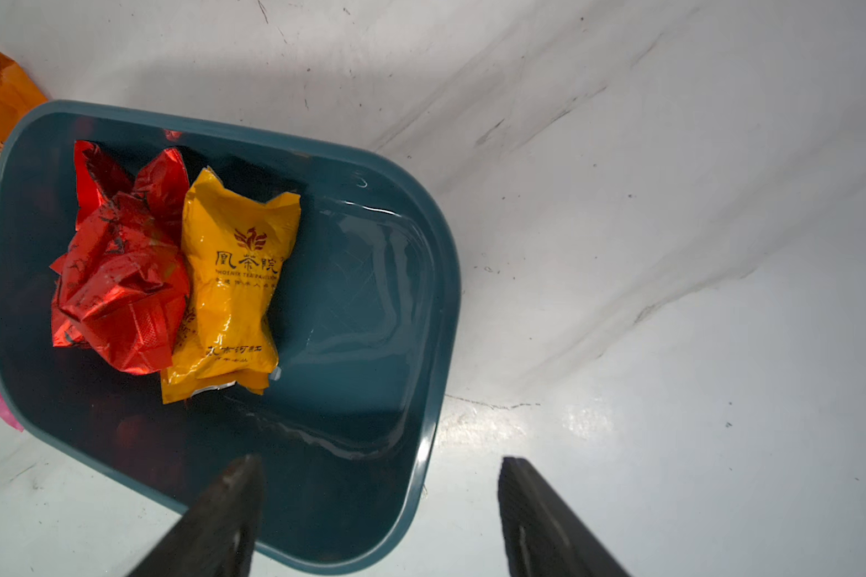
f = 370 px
Prompt: keeping the gripper still, which horizontal direction in the frame should the smoother yellow sachet at pixel 237,236 go to line up with it?
A) left
B) right
Response: B

Prompt: Need to move the gripper away from the red bag at pixel 123,284 — which way sideways should it go?
A) left
B) right
Response: B

